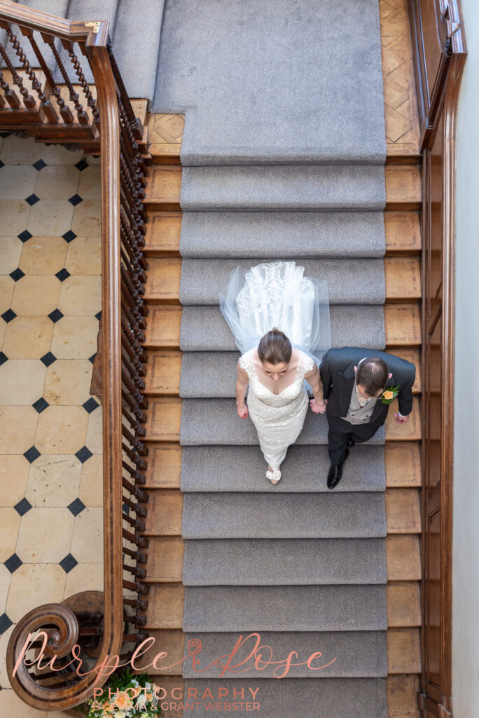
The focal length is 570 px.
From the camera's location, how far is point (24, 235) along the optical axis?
5.92 m

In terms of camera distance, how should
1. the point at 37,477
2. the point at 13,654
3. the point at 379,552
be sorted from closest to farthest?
1. the point at 13,654
2. the point at 379,552
3. the point at 37,477

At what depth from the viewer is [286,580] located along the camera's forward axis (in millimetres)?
4305

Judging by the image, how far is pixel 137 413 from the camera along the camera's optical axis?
439 cm

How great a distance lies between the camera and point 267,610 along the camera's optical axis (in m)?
4.34

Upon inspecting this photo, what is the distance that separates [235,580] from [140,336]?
200 cm

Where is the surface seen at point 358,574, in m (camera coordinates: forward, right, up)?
(4.30, 0.90, -1.63)

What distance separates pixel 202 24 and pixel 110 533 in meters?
4.37

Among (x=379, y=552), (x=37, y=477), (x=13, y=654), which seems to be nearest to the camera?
(x=13, y=654)

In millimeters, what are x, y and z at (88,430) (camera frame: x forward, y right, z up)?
(5312, -1412, -665)

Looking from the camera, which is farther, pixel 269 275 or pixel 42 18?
pixel 269 275

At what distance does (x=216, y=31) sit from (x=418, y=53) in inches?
69.6

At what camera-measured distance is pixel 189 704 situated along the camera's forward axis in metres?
4.26

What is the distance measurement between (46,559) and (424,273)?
3.98 m

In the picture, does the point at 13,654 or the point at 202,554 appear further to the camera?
the point at 202,554

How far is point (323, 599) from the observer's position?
435 cm

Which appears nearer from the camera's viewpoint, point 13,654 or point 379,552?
point 13,654

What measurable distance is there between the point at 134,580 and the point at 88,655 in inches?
25.3

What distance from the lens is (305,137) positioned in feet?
15.1

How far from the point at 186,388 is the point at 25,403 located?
6.18 feet

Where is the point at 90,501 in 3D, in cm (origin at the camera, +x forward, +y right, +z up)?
(510, -134, -128)

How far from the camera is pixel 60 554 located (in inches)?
195

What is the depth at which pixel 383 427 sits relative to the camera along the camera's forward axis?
4.38 meters
